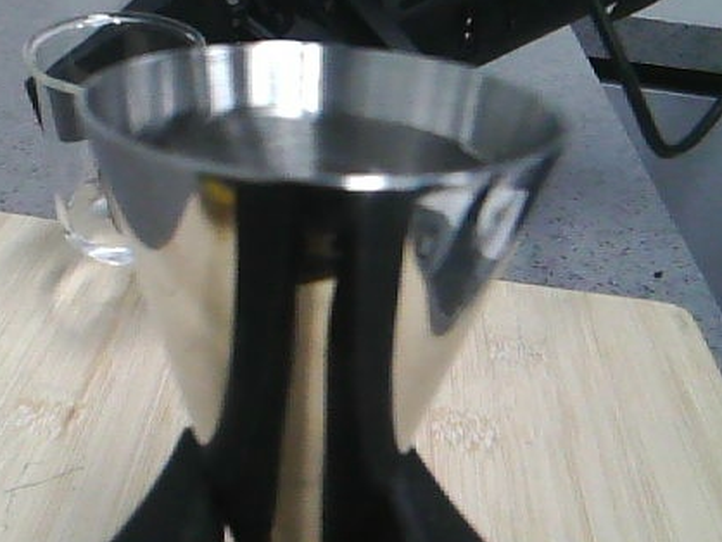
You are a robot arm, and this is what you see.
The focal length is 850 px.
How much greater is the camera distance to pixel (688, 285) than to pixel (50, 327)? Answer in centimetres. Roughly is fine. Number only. 11
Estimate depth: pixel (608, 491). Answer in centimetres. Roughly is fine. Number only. 25
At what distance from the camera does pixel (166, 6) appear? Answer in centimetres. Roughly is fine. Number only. 26
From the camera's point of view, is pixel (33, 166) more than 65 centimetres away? no
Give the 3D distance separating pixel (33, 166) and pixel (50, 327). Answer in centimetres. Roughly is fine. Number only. 15
